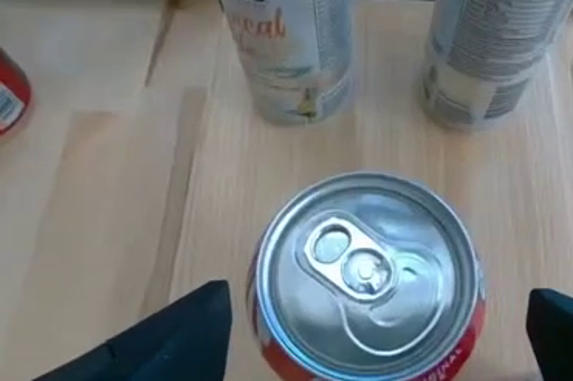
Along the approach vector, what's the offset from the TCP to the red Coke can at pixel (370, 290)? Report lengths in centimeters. Still 1.3 centimeters.
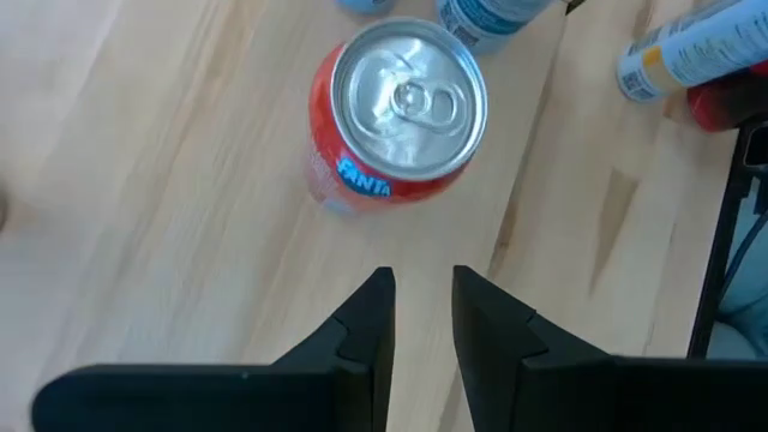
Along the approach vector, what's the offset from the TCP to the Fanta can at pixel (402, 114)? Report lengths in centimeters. Still 3.2 centimeters.
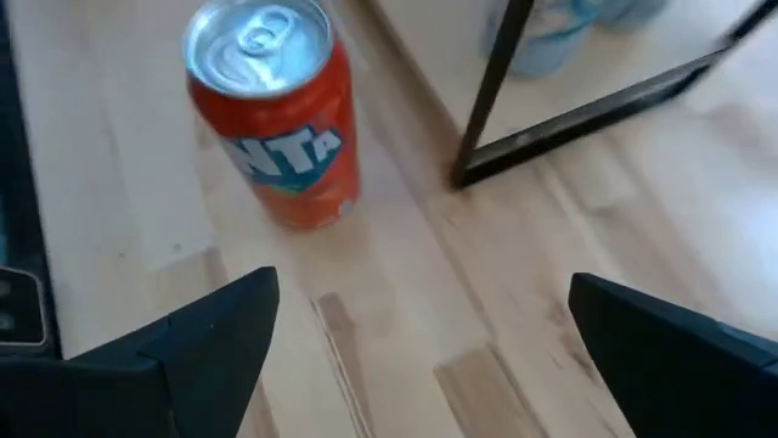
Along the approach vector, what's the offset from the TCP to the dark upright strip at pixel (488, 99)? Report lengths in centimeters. Still 9.5 centimeters.
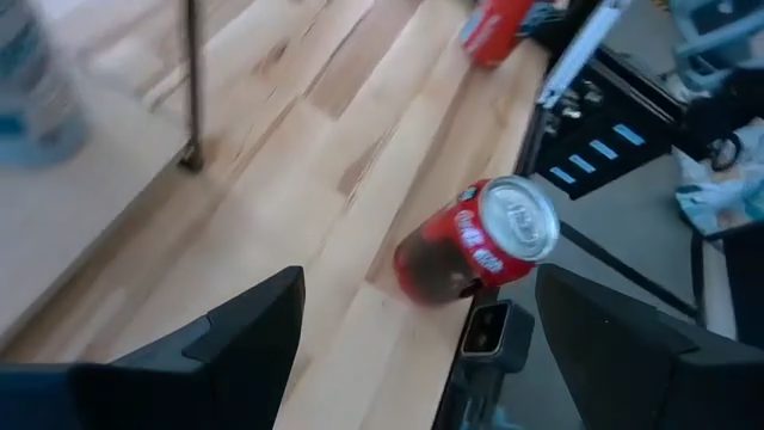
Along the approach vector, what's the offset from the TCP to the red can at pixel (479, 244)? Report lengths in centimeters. Still 11.0 centimeters.
